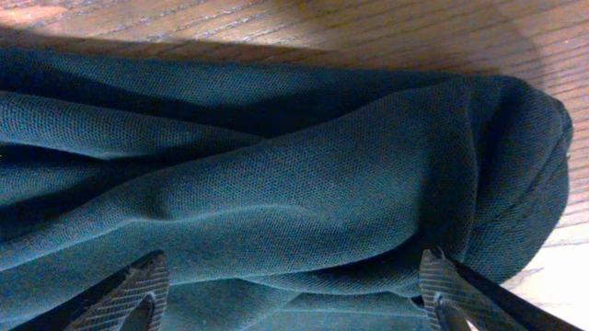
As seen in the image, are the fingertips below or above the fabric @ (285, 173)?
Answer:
below
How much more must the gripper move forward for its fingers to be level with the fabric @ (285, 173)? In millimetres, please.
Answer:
18 millimetres
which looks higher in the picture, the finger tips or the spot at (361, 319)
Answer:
the finger tips
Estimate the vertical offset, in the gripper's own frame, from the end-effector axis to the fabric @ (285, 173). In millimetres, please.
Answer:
up: 27 millimetres
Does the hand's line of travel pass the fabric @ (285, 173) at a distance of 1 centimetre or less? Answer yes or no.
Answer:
no
